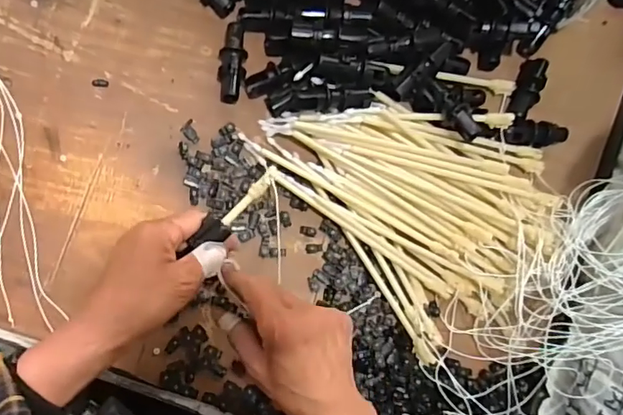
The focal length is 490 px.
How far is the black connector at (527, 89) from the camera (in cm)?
48.1
